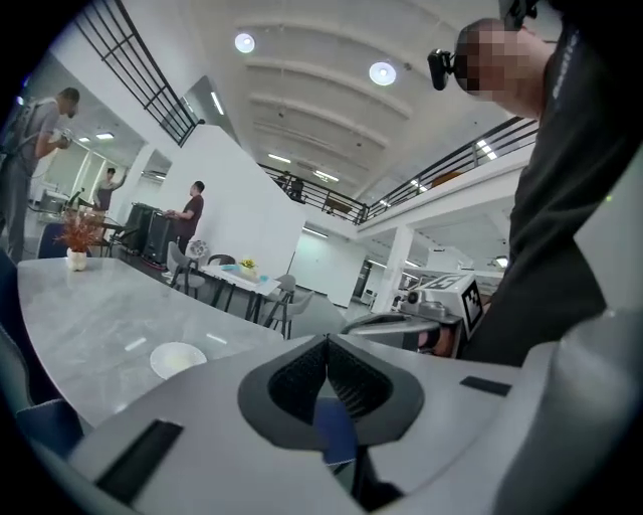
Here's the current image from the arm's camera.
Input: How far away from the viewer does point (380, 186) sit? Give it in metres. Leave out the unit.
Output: 5.55
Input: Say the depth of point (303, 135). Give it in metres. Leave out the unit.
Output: 5.07
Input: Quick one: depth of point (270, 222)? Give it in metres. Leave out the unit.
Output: 3.14
